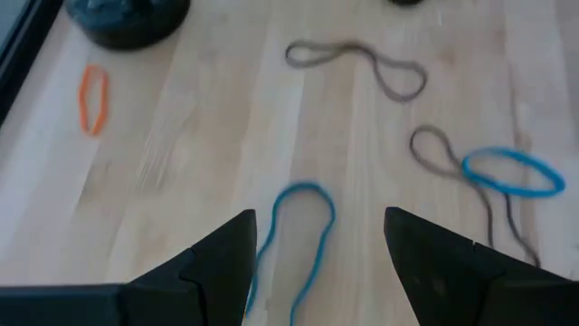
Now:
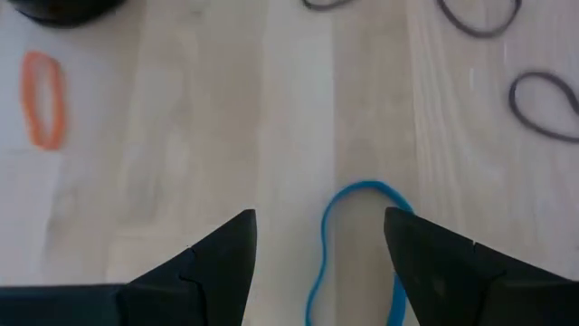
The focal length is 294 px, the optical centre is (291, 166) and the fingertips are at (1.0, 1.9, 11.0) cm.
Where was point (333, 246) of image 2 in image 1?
[280, 225]
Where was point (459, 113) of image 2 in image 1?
[377, 148]
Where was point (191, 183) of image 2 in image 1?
[190, 170]
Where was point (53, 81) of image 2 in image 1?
[103, 87]
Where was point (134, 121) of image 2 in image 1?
[156, 123]
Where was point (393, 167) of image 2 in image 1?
[328, 177]
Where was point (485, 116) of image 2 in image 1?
[393, 151]
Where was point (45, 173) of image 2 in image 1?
[85, 152]
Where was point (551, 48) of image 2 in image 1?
[441, 113]
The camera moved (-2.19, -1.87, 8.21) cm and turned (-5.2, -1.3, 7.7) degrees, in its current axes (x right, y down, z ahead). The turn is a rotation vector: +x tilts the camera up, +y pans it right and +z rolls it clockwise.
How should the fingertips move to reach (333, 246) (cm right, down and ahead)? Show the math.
Match in image 1: (280, 225)
Lens distortion: small
Corrected for the turn = (280, 225) rotated by (5.2, 1.3, -7.7) degrees = (293, 198)
Parallax in y = 198 − 246 = -48 px
Pixels from centre = 198 − 166 = 32 px
Depth = (focal length × move down − pixels from centre × move ahead) ÷ parallax = (294 × (-1.87) − 32 × 8.21) ÷ (-48) = (-549.78 − 262.72) ÷ (-48) = -812.5 ÷ (-48) = 16.9 cm
Right of the camera = (x − centre x) × depth ÷ focal length = (333 − 291) × 16.9 ÷ 294 = 2.4 cm
Down from the camera = (y − centre y) × depth ÷ focal length = (246 − 166) × 16.9 ÷ 294 = 4.6 cm
From the fingertips = (right, down, depth) − fingertips = (2.4, 4.6, 16.9) − (1.0, 1.9, 11.0) = (1.4, 2.7, 5.9) cm
If I closed now, would that point be between the fingertips? no
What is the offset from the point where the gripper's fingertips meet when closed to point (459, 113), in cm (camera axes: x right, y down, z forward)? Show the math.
Match in image 1: (377, 148)
Lens distortion: small
Corrected for the turn = (377, 148) rotated by (5.2, 1.3, -7.7) degrees = (380, 109)
Parallax in x = 380 − 459 = -79 px
Pixels from centre = 380 − 291 = 89 px
Depth = (focal length × move right − pixels from centre × move ahead) ÷ parallax = (294 × (-2.19) − 89 × 8.21) ÷ (-79) = (-643.86 − 730.69) ÷ (-79) = -1374.55 ÷ (-79) = 17.4 cm
Right of the camera = (x − centre x) × depth ÷ focal length = (459 − 291) × 17.4 ÷ 294 = 9.9 cm
Down from the camera = (y − centre y) × depth ÷ focal length = (113 − 166) × 17.4 ÷ 294 = -3.1 cm
From the fingertips = (right, down, depth) − fingertips = (9.9, -3.1, 17.4) − (1.0, 1.9, 11.0) = (8.9, -5.0, 6.4) cm
If I closed now, would that point be between the fingertips? no
